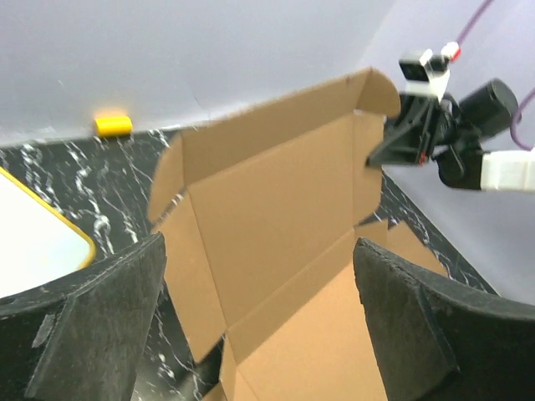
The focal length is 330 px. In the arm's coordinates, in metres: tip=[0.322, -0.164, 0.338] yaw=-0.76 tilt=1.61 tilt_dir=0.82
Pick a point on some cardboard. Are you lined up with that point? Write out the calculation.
Cardboard: at (261, 234)
Going straight down, the gripper lands at: (161, 395)
Offset right in the image ≈ 0.060 m
Offset up in the image ≈ 0.133 m
Image right, in the arm's axes = (cos(yaw), sin(yaw)) = (cos(-0.76), sin(-0.76)) = (0.725, -0.689)
Image up, in the arm's axes = (-sin(yaw), cos(yaw)) = (0.689, 0.725)
Move = offset right · image right + offset up · image up = 0.060 · (0.725, -0.689) + 0.133 · (0.689, 0.725) = (0.135, 0.055) m
Goal = tip + move = (0.322, -0.164) + (0.135, 0.055) = (0.457, -0.109) m
Distance to move = √(0.135² + 0.055²) = 0.146 m
Lined up (within 0.02 m)? 0.146 ≥ 0.02, so no
